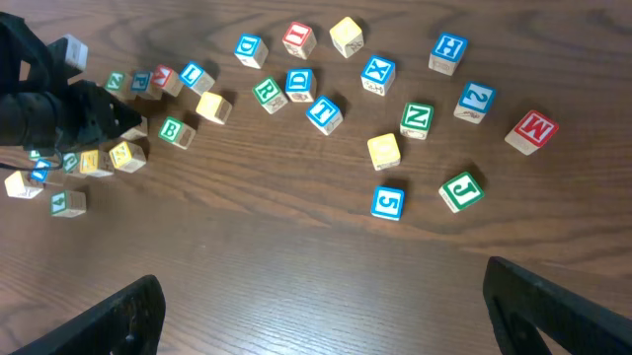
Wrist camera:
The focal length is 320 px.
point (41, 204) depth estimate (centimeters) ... 49.3
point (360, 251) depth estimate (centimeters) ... 36.4
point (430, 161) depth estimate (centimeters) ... 36.6
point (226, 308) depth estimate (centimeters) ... 38.8
